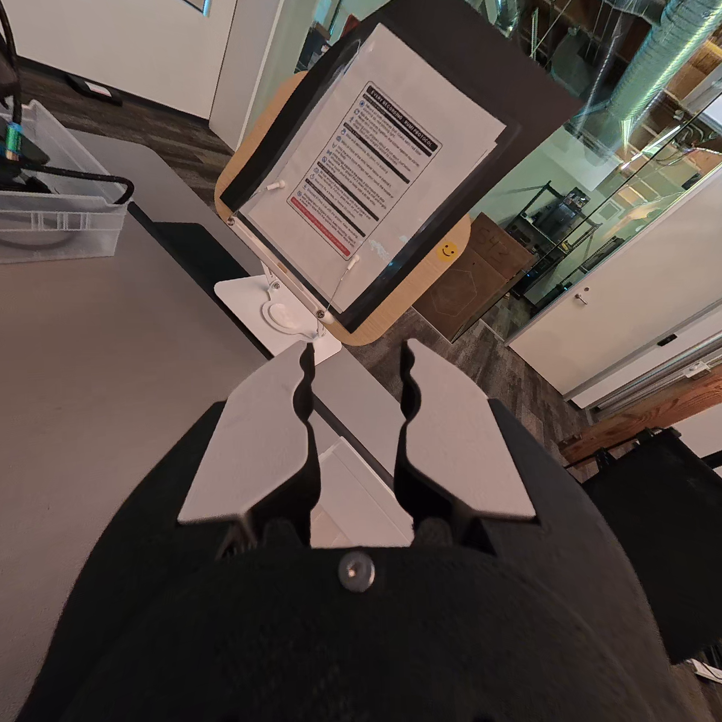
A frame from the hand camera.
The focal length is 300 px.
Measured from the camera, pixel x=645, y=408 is 225 cm away.
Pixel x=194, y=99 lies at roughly 273 cm from the camera.
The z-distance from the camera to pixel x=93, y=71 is 215 cm.
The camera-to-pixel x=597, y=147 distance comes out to 473 cm.
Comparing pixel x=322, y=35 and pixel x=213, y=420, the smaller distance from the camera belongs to pixel x=213, y=420.
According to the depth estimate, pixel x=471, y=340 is 322 cm from the camera.
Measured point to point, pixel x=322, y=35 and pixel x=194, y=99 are 129 cm apart.
